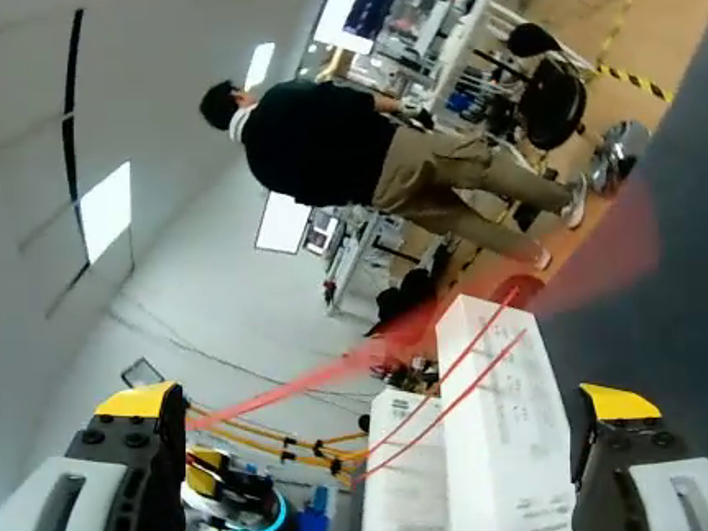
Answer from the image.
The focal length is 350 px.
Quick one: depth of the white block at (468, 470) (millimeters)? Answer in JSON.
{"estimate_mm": 239}

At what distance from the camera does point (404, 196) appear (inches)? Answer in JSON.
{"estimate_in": 50}

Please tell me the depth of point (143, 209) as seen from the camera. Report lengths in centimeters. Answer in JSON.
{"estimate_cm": 282}

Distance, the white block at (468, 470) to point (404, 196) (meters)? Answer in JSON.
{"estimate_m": 1.13}

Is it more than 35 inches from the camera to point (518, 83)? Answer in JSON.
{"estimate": true}

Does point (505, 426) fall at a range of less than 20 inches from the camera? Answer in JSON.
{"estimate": true}

